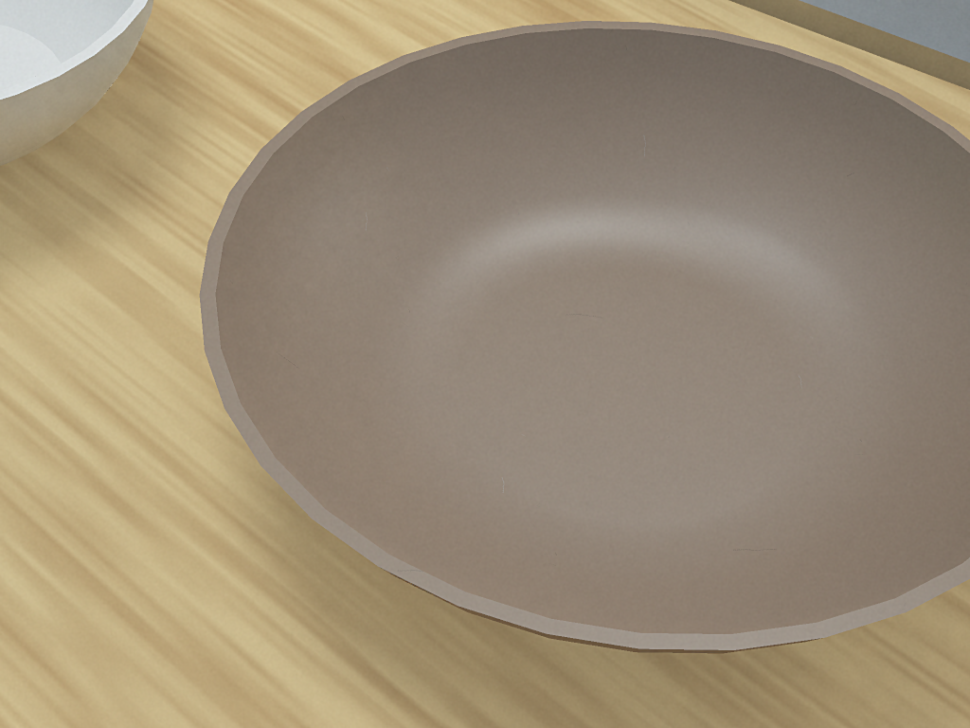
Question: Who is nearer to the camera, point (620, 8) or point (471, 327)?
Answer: Point (471, 327)

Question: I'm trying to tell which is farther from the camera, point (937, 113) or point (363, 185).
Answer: Point (937, 113)

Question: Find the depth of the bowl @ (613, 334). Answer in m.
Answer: 0.348 m

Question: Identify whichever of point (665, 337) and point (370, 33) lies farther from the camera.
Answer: Point (370, 33)

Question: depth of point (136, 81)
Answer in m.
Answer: 0.410 m

